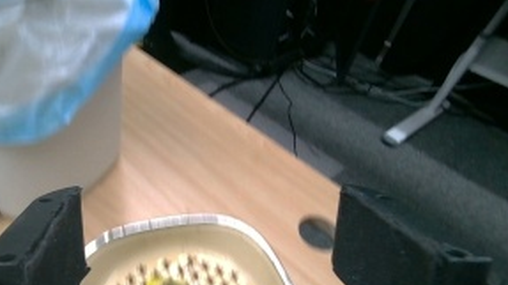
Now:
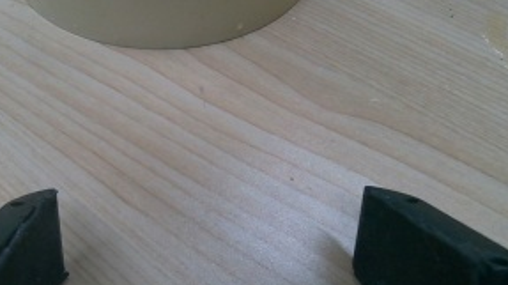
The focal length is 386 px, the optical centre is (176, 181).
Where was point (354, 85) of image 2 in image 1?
out of view
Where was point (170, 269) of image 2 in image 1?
out of view
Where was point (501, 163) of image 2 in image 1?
out of view
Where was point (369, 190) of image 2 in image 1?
on the gripper
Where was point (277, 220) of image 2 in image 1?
out of view
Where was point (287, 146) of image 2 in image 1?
out of view
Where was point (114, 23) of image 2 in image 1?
out of view
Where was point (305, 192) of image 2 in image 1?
out of view
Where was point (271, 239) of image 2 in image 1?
out of view
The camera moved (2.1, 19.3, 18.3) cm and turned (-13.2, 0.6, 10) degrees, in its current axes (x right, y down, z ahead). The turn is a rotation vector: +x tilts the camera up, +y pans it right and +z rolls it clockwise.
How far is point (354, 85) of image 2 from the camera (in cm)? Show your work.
Match in image 1: out of view, so can't triangulate
Estimated depth ≈ 13.3 cm
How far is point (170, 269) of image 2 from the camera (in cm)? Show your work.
Match in image 1: out of view, so can't triangulate
Estimated depth ≈ 10.2 cm
